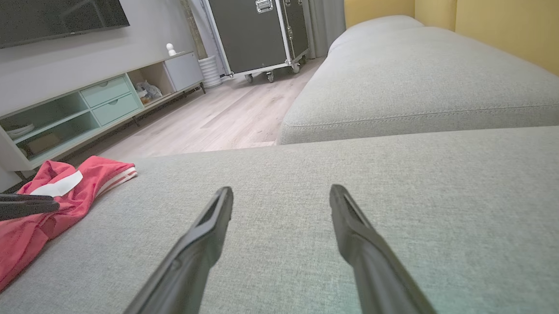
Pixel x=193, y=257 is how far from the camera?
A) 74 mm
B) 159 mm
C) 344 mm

A

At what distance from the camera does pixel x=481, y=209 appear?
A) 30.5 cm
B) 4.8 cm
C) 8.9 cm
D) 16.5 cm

D

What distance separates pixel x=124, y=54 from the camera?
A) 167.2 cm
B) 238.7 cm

B

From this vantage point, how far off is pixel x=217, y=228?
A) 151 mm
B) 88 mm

B

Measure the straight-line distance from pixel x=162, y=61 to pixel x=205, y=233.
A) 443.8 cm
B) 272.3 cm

B

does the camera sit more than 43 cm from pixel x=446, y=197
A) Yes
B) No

B

